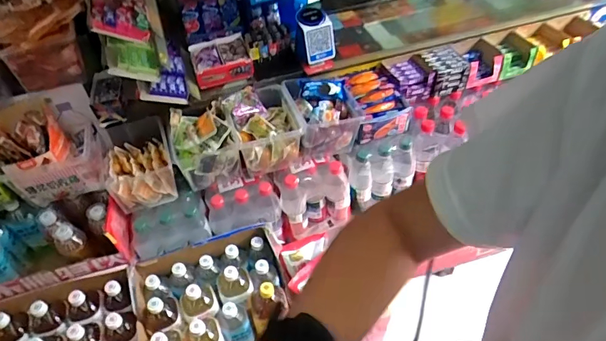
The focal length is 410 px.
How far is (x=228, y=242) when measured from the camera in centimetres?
102.7

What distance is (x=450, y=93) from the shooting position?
111.0 centimetres

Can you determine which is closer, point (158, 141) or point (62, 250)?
point (62, 250)

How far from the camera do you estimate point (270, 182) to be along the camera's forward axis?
1064mm

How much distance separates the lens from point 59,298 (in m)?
0.95

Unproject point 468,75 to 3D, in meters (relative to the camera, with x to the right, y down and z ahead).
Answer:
(0.431, -0.249, 1.094)

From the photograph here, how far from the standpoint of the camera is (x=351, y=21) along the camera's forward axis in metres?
1.35

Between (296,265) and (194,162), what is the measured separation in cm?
41.2

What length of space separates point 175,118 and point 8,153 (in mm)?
362

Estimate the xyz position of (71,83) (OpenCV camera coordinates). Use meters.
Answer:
(-0.543, -0.203, 0.940)

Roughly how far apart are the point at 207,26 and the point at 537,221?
1.03m

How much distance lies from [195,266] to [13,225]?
1.488 ft

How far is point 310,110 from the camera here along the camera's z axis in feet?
3.26

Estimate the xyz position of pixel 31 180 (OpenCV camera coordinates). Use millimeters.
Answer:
(-601, 21, 889)

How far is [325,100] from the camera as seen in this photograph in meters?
1.02

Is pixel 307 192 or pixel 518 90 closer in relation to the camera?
pixel 518 90

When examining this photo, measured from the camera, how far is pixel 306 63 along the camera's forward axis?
1.06 meters

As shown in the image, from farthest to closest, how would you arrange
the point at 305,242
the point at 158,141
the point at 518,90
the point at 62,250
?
1. the point at 305,242
2. the point at 158,141
3. the point at 62,250
4. the point at 518,90

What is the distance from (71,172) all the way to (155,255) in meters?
0.28

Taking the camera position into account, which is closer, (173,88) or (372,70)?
(173,88)

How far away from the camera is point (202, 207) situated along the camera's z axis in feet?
3.47

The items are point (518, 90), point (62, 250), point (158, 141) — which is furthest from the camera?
point (158, 141)

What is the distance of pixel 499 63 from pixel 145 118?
0.92 metres
